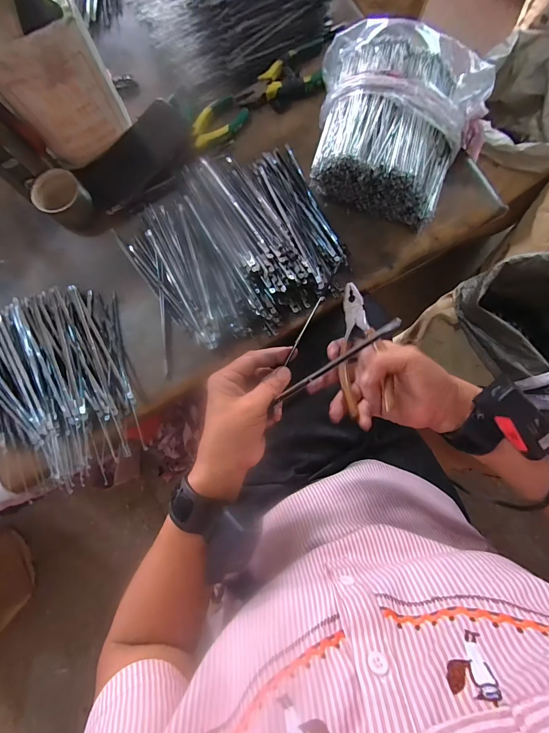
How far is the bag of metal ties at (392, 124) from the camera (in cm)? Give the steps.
Edge pixels: (425, 24), (360, 211)
Real span ≈ 26.0 cm
Span in the image = √((425 − 360)² + (211 − 24)²) = 198 px
Focal length ≈ 330 px
Distance from the camera = focal length × real span ÷ span in the image = 330 × 26.0 ÷ 198 = 43.3 cm
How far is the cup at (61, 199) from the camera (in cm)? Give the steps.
Edge pixels: (34, 181), (92, 219)
Real span ≈ 9.7 cm
Span in the image = √((92 − 34)² + (219 − 181)²) = 69 px
Distance from the camera = focal length × real span ÷ span in the image = 330 × 9.7 ÷ 69 = 46.4 cm
